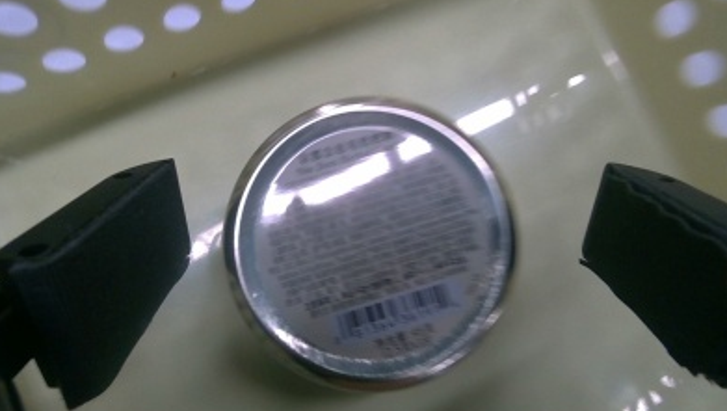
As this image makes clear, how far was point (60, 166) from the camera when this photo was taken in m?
0.111

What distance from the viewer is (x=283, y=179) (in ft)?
0.297

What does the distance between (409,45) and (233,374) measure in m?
0.106

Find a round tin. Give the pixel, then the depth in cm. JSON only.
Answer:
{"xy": [369, 242], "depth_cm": 9.0}

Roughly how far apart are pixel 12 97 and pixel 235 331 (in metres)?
0.080

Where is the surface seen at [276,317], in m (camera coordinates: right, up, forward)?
(-0.019, -0.024, 0.086)

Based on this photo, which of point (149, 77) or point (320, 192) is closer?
point (320, 192)

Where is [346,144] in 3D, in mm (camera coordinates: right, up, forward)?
(-4, 14, 93)

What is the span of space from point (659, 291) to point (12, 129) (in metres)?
0.153

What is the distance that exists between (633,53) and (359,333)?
11.6cm

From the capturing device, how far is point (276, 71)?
0.386 feet

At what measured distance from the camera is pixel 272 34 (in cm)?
11.5

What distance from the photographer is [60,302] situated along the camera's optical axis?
0.053 meters

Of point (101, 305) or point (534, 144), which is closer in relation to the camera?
point (101, 305)

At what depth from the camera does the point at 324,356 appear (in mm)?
86

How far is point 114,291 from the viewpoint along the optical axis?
0.063m

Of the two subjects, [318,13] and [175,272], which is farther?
[318,13]

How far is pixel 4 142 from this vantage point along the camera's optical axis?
0.351 feet
